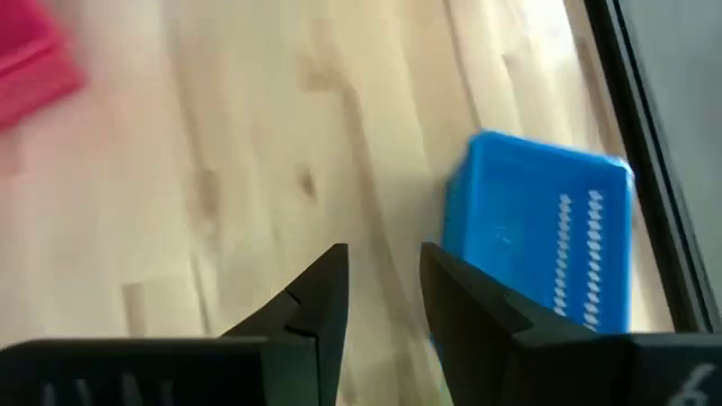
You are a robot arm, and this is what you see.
- left or right to line up w/ the lone blue basket at <542, 241>? Format: JSON
- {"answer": "right"}
- Along the direction of approach, how far does the lone blue basket at <542, 241> lie ahead of the tips, in centimetres? Format: JSON
- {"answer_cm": 15.3}
